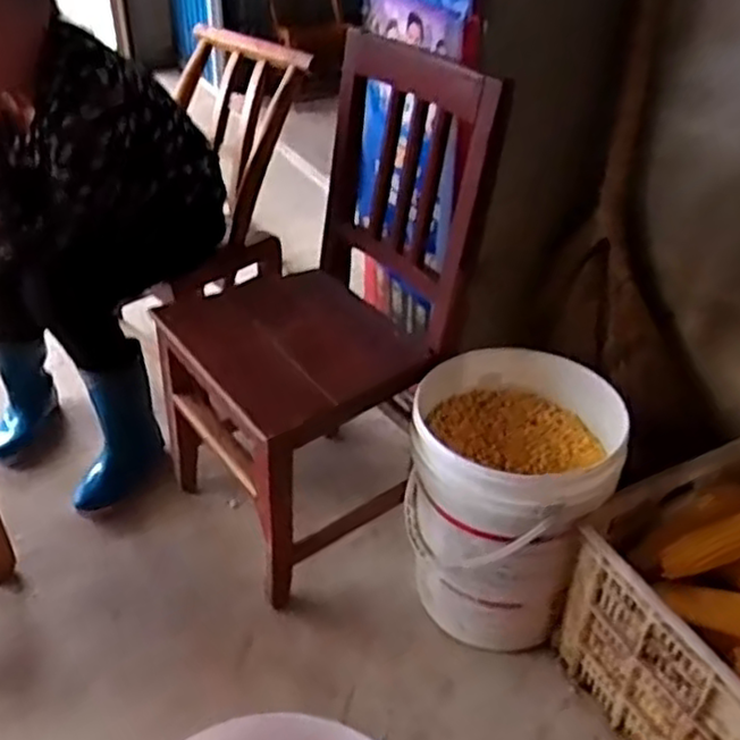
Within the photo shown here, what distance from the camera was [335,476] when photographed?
5.000ft

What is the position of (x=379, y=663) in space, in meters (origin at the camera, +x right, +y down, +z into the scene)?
(0.014, 0.438, 1.127)

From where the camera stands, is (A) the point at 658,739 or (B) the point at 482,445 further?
(B) the point at 482,445

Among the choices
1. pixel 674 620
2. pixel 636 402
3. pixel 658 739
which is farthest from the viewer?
pixel 636 402

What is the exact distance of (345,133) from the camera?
46.93 inches

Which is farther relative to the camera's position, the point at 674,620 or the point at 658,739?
the point at 658,739

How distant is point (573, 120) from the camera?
132.3 centimetres

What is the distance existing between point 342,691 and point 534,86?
101.5cm

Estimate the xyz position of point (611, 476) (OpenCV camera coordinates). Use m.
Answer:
(0.315, 0.139, 0.986)

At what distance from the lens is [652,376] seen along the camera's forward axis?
1.36m

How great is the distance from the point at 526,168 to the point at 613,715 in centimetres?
87.1

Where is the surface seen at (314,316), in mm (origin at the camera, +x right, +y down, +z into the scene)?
(-90, -88, 1231)

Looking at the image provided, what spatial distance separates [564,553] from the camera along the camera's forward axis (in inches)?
41.39

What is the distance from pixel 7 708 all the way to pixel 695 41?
1.39m

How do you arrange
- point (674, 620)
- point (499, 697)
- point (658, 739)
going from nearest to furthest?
point (674, 620), point (658, 739), point (499, 697)

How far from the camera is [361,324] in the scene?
1.21m

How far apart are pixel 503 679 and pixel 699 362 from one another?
0.66 meters

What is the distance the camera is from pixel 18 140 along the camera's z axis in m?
1.16

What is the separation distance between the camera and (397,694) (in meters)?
1.10

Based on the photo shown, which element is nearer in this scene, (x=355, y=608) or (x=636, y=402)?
(x=355, y=608)

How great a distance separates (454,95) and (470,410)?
1.564ft

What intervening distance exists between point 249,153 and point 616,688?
1.20 meters

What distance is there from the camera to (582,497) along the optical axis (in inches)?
38.11
